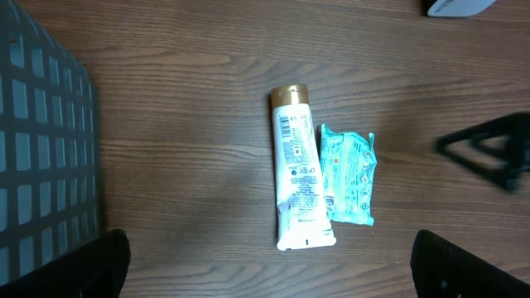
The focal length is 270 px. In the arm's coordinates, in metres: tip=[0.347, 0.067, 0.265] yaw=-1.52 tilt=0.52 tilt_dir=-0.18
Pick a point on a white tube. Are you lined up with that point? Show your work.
White tube: at (304, 226)
Going straight down, the gripper lands at: (238, 184)
Gap right in the image ≈ 0.083 m
Gap up in the image ≈ -0.050 m
Image right, in the arm's axes = (cos(yaw), sin(yaw)) = (cos(-1.52), sin(-1.52)) = (0.051, -0.999)
Image up, in the arm's axes = (-sin(yaw), cos(yaw)) = (0.999, 0.051)
Move = gap right × image right + gap up × image up = 0.083 × (0.051, -0.999) + (-0.050) × (0.999, 0.051) = (-0.046, -0.085) m
Goal = tip + move = (0.347, 0.067) + (-0.046, -0.085) = (0.301, -0.018) m
Distance to move = √((-0.046)² + (-0.085)²) = 0.097 m
Lined up (within 0.02 m)? 0.097 ≥ 0.02, so no
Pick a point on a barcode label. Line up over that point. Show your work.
Barcode label: at (284, 119)
Going straight down, the gripper lands at: (238, 184)
Gap right in the image ≈ 0.053 m
Gap up in the image ≈ 0.083 m
Image right, in the arm's axes = (cos(yaw), sin(yaw)) = (cos(-1.52), sin(-1.52)) = (0.051, -0.999)
Image up, in the arm's axes = (-sin(yaw), cos(yaw)) = (0.999, 0.051)
Move = gap right × image right + gap up × image up = 0.053 × (0.051, -0.999) + 0.083 × (0.999, 0.051) = (0.086, -0.049) m
Goal = tip + move = (0.347, 0.067) + (0.086, -0.049) = (0.433, 0.018) m
Distance to move = √(0.086² + (-0.049)²) = 0.099 m
Lined up before moving (within 0.02 m)? 0.099 ≥ 0.02, so no
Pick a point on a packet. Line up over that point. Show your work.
Packet: at (349, 161)
Going straight down, the gripper lands at: (238, 184)
Gap right in the image ≈ 0.144 m
Gap up in the image ≈ 0.033 m
Image right, in the arm's axes = (cos(yaw), sin(yaw)) = (cos(-1.52), sin(-1.52)) = (0.051, -0.999)
Image up, in the arm's axes = (-sin(yaw), cos(yaw)) = (0.999, 0.051)
Move = gap right × image right + gap up × image up = 0.144 × (0.051, -0.999) + 0.033 × (0.999, 0.051) = (0.040, -0.142) m
Goal = tip + move = (0.347, 0.067) + (0.040, -0.142) = (0.387, -0.075) m
Distance to move = √(0.040² + (-0.142)²) = 0.148 m
Lined up before moving (within 0.02 m)? 0.148 ≥ 0.02, so no
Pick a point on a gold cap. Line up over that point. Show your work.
Gold cap: at (291, 94)
Going straight down, the gripper lands at: (238, 184)
Gap right in the image ≈ 0.062 m
Gap up in the image ≈ 0.114 m
Image right, in the arm's axes = (cos(yaw), sin(yaw)) = (cos(-1.52), sin(-1.52)) = (0.051, -0.999)
Image up, in the arm's axes = (-sin(yaw), cos(yaw)) = (0.999, 0.051)
Move = gap right × image right + gap up × image up = 0.062 × (0.051, -0.999) + 0.114 × (0.999, 0.051) = (0.117, -0.056) m
Goal = tip + move = (0.347, 0.067) + (0.117, -0.056) = (0.464, 0.011) m
Distance to move = √(0.117² + (-0.056)²) = 0.130 m
Lined up before moving (within 0.02 m)? 0.130 ≥ 0.02, so no
